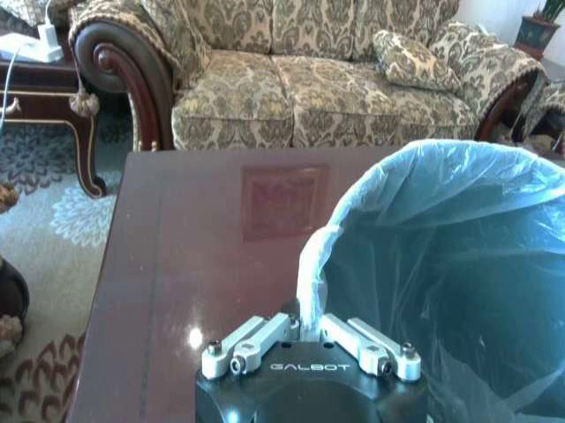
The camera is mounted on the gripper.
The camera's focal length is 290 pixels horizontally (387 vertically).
Tell me the distance from the camera to point 425,85. Measure in cm. A rough figure will do. 164
Tell me the distance from the camera to point 411,119. Measure in cm. A rough figure will do. 150
Estimate the distance between the camera and point 335,119. Measure in cm. A rough figure will do. 138
